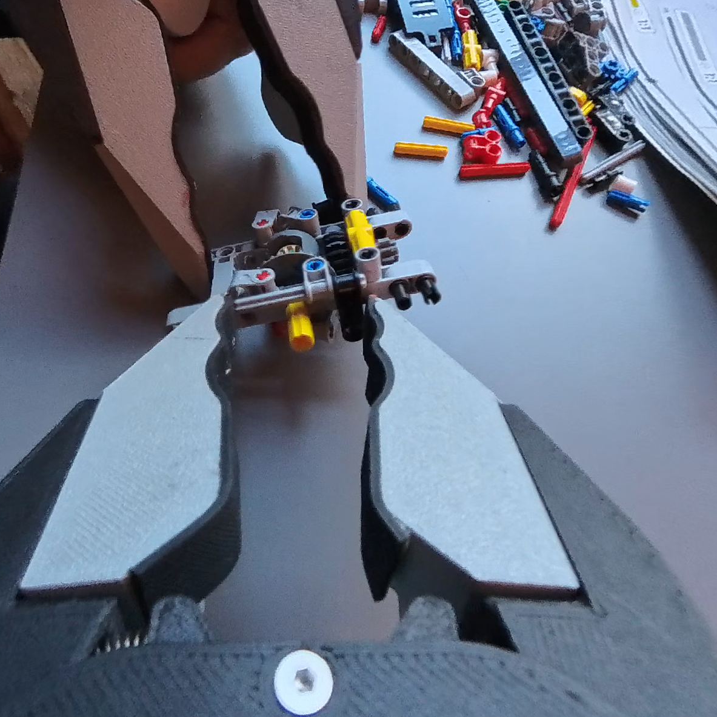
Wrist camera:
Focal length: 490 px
The camera is separated from pixel (545, 561) by 7.0 centimeters.
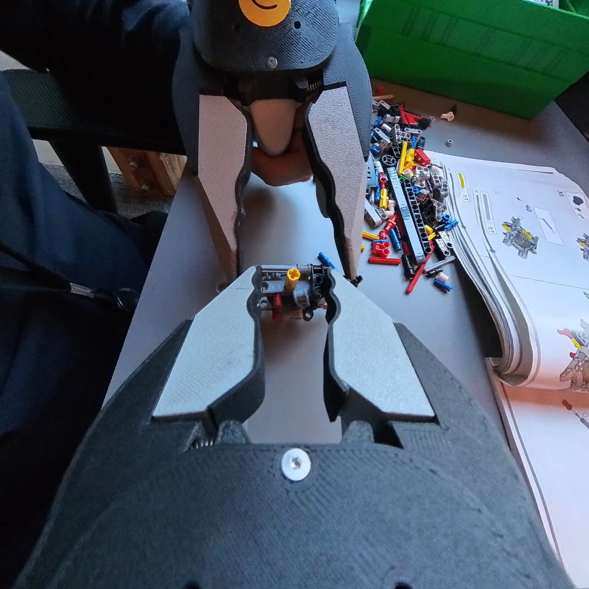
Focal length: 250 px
The camera is separated from pixel (551, 74) by 31.2 centimeters.
